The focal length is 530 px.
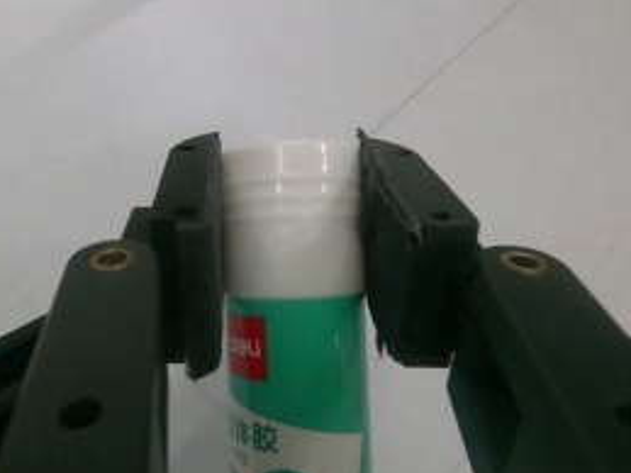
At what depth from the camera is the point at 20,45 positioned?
16.9 centimetres

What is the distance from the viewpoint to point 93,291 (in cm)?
6.7

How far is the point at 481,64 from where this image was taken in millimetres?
221

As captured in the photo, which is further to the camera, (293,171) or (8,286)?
(8,286)

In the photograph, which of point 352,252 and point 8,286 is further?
point 8,286

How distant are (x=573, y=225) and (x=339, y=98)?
0.319 feet

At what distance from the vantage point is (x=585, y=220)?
0.208 metres

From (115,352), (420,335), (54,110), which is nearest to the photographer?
(115,352)

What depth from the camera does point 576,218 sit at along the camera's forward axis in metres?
0.207

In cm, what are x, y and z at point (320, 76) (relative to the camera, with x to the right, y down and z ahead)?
(0.1, -6.0, 19.8)

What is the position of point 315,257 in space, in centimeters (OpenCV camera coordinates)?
(0.0, 0.4, 9.8)

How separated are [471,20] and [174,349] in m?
0.201

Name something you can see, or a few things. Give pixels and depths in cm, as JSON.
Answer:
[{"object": "green-bodied plastic glue stick", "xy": [298, 342], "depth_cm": 9.7}]

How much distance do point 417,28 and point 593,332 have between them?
0.179 m

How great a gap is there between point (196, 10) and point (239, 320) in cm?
14.1

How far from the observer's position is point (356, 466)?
0.100 metres

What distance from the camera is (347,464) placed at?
99 mm

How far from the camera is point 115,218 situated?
0.159m
